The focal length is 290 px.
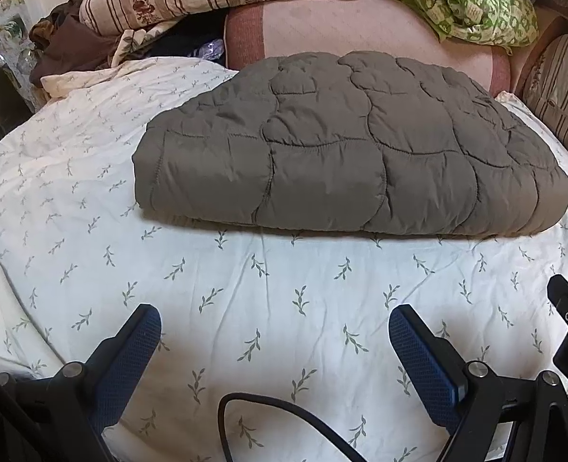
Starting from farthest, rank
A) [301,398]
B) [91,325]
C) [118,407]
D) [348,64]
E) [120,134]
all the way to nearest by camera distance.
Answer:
[120,134], [348,64], [91,325], [301,398], [118,407]

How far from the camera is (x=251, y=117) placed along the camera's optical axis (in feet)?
0.781

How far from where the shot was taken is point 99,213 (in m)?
0.293

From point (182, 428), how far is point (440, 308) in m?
0.222

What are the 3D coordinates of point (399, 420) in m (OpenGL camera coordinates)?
(0.084, -0.137, -0.167)

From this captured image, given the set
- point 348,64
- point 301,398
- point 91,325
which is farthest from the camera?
point 348,64

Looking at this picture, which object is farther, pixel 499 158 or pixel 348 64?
pixel 348 64

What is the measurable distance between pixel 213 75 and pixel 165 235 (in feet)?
1.562

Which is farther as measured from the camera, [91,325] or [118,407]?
[91,325]

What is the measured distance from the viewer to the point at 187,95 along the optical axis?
506 mm

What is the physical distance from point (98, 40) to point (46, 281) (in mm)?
651

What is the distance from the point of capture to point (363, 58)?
337 mm

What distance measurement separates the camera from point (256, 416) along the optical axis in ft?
0.579

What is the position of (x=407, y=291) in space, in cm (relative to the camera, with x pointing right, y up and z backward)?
(10.3, -5.0, -22.4)

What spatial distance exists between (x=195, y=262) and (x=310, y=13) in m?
0.627

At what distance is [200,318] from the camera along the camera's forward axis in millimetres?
223

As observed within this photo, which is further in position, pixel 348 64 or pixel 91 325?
pixel 348 64

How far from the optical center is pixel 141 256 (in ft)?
0.851

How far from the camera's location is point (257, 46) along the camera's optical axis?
59.6 cm

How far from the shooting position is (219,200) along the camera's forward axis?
23.0cm

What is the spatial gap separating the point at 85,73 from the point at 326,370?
0.806 m

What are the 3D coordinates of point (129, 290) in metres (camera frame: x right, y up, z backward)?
(-0.140, -0.055, -0.235)

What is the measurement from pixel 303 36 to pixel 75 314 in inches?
26.76
